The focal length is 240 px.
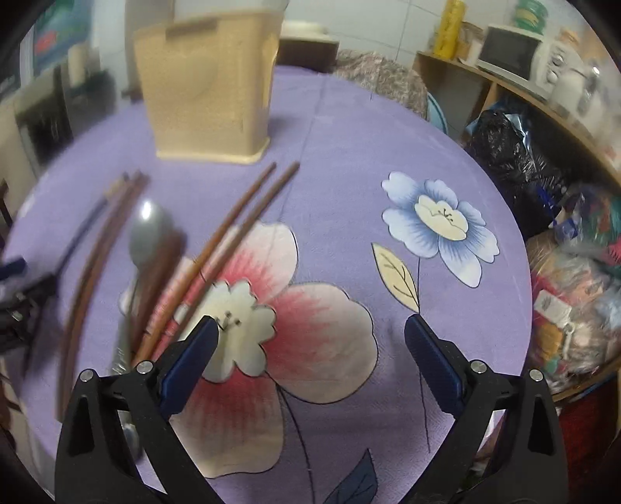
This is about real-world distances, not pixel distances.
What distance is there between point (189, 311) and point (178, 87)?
0.20 metres

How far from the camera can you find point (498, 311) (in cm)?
15.3

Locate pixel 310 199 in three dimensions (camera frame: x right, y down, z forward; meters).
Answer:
(-0.001, -0.044, 0.203)

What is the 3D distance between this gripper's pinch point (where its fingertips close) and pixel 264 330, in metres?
0.03

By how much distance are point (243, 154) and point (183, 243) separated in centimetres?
11.4

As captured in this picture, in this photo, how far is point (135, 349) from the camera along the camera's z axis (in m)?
0.10

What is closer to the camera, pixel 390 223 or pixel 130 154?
pixel 390 223

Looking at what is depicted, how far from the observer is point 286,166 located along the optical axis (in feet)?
0.75

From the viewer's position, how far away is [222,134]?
0.667ft

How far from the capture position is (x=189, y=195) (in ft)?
0.62

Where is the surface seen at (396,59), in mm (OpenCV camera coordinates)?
(440, -994, 885)

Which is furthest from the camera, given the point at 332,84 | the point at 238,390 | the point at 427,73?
the point at 427,73

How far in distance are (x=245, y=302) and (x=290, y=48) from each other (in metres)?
0.76

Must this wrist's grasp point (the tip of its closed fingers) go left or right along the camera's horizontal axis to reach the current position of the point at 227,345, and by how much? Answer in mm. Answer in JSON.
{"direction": "left", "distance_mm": 48}

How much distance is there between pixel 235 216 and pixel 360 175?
0.14 m

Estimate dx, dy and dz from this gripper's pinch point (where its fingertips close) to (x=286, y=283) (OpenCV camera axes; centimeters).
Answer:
(-1.7, -1.5, 2.1)

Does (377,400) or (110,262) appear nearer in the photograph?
(377,400)

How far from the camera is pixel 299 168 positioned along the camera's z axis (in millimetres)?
229

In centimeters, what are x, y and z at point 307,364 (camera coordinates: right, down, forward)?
(-0.2, 6.3, 12.0)

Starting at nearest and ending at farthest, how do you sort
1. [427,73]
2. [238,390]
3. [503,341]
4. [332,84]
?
1. [238,390]
2. [503,341]
3. [332,84]
4. [427,73]

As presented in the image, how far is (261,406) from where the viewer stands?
0.10 m

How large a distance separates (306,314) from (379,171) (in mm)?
184

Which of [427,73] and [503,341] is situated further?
[427,73]

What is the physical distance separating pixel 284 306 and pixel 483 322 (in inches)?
6.05

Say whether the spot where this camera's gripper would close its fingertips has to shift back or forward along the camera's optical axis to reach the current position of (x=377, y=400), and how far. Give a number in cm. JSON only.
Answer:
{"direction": "back", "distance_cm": 2.0}

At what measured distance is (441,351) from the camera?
0.08m

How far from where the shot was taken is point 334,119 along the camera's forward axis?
12.78 inches
